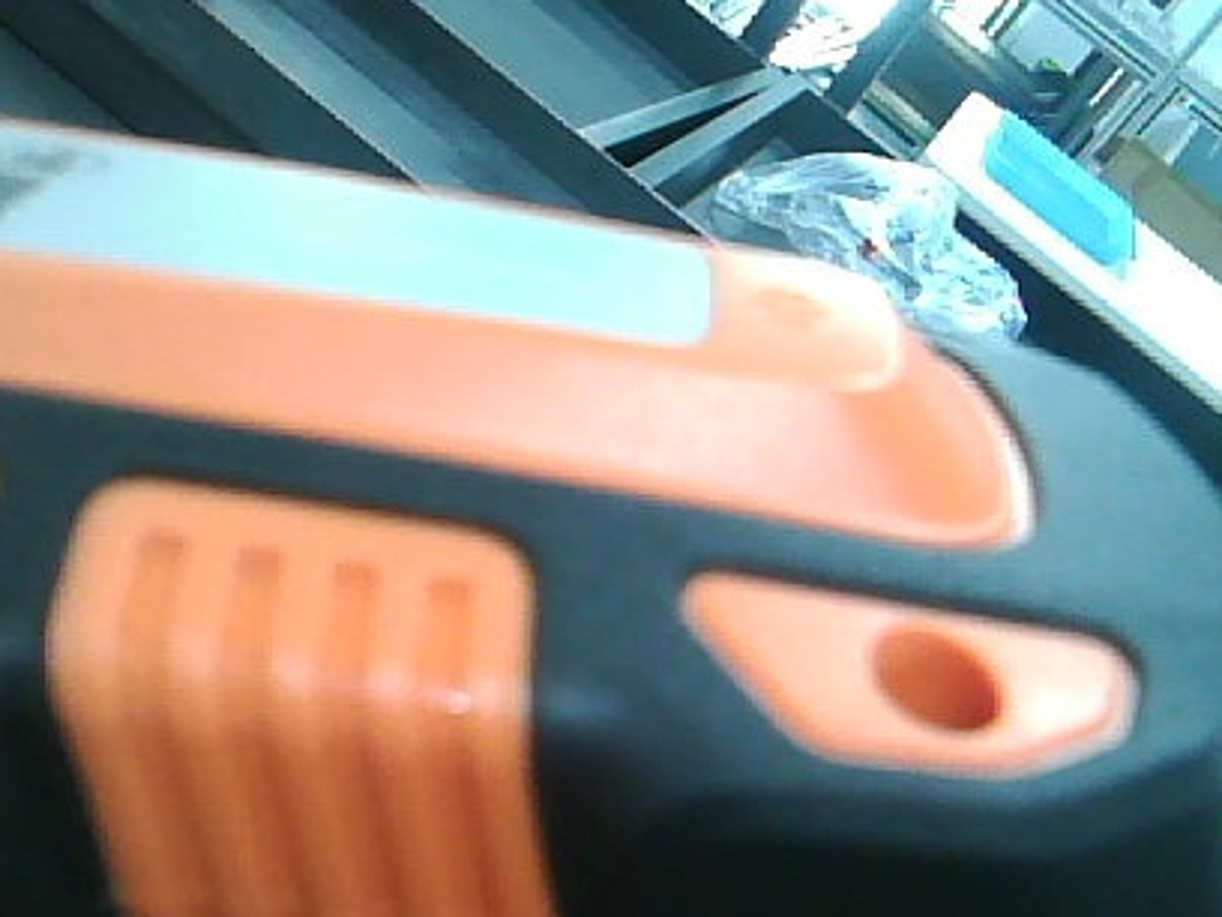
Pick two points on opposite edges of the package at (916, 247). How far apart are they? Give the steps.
Real size ≈ 28.8 cm
Endpoints: (762, 168), (1020, 301)
Size in pixels = √((1020 − 762)² + (301 − 168)²) = 290 px
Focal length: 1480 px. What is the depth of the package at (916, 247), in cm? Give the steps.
Distance = focal length × real size / size in pixels = 1480 × 28.8 / 290 = 147.0 cm
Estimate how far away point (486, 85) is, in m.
0.976
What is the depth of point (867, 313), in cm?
8.4
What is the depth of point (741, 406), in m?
0.072
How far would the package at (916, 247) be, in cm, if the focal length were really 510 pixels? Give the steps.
Distance = focal length × real size / size in pixels = 510 × 28.8 / 290 = 50.6 cm
